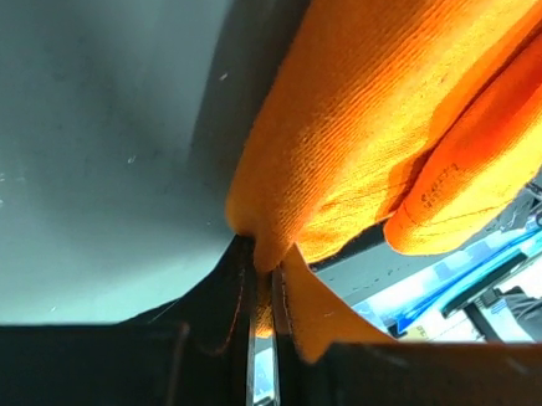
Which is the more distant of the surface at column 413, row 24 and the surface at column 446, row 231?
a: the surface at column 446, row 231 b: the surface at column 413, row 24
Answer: a: the surface at column 446, row 231
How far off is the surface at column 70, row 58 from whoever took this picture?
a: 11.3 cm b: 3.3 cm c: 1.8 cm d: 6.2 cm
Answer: d: 6.2 cm
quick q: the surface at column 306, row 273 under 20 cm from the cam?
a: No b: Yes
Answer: b: Yes
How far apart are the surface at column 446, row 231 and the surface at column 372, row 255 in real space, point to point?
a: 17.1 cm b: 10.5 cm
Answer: b: 10.5 cm
